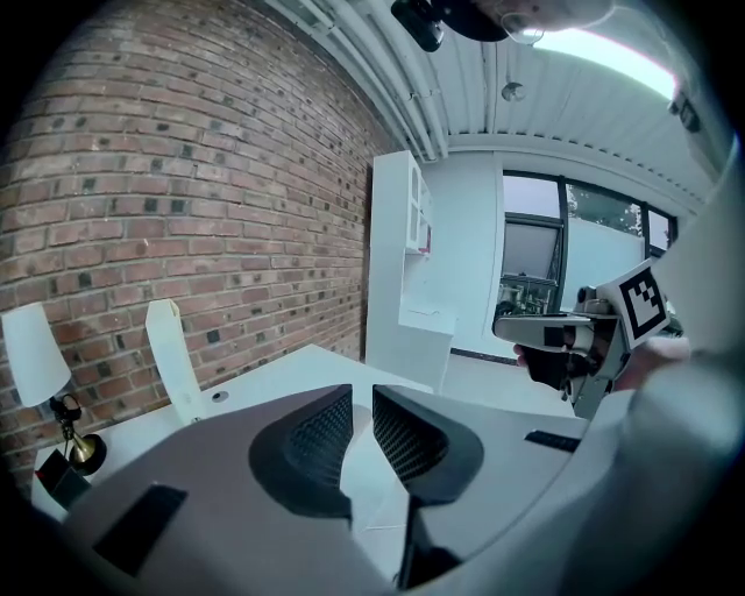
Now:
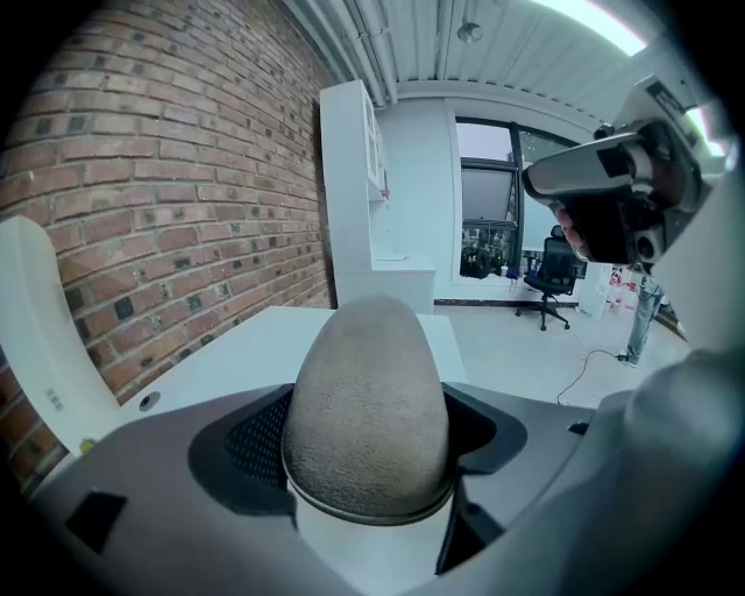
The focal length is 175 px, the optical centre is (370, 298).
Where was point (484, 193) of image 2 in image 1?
[527, 249]
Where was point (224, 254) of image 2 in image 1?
[285, 305]
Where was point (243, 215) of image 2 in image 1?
[302, 277]
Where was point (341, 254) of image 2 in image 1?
[375, 305]
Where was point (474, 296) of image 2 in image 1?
[502, 353]
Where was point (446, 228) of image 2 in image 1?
[483, 283]
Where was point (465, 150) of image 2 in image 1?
[510, 205]
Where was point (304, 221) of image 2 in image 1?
[349, 276]
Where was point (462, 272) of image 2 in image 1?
[494, 328]
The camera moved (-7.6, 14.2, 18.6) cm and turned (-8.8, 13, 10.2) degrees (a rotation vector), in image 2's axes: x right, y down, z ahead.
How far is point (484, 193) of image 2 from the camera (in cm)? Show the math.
Same point in image 1: (527, 249)
Lens distortion: too large to triangulate
Estimated depth ≈ 194.0 cm
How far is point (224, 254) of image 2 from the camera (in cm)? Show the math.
Same point in image 1: (285, 305)
Lens distortion: too large to triangulate
Estimated depth ≈ 43.1 cm
